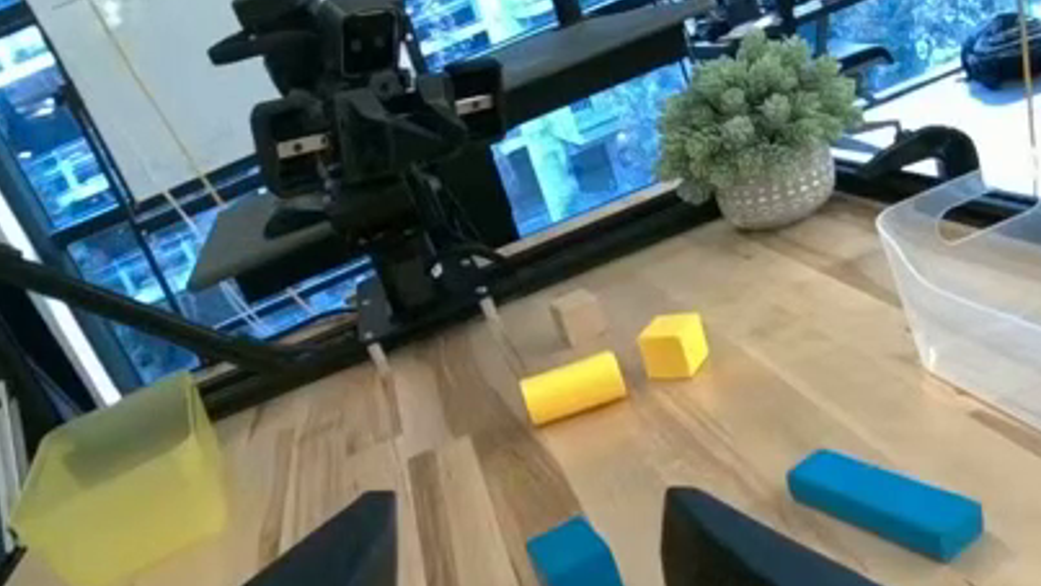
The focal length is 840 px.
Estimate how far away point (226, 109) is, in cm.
301.4
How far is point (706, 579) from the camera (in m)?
0.090
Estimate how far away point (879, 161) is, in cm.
65.3
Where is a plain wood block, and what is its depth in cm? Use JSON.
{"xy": [579, 313], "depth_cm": 61.2}
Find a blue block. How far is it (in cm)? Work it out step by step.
Location: (923, 517)
Endpoints: (792, 472), (975, 536)
Apparent size = sqrt((975 - 792)**2 + (536 - 472)**2) = 194 px
True size ~ 7.5 cm
Depth = focal length * true size / apparent size = 840 * 7.5 / 194 = 32.5 cm
